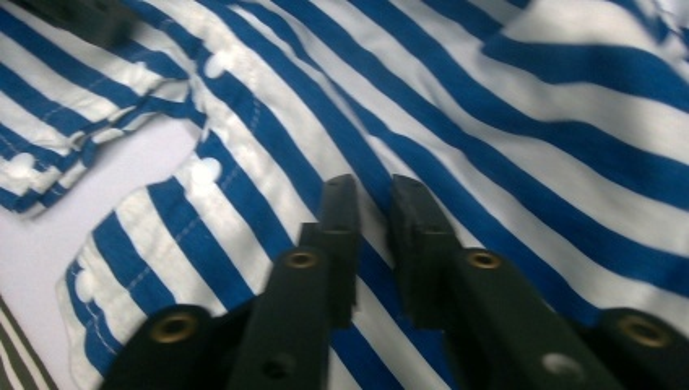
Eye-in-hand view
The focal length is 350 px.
Point (483, 273) has a depth from the camera of 2.6 inches.
The z-distance from the camera to point (52, 236) is 4.5 inches.
In camera coordinates, point (387, 304) has a depth of 3.4 inches.
Looking through the camera, point (20, 158) is about 4.9 inches away.
The direct distance between point (60, 293) and point (52, 236) works out to 0.8 inches.
The range from the camera to point (465, 129) is 4.6 inches.
Point (60, 293) is at a depth of 4.2 inches.
The depth at point (493, 114) is 4.5 inches.
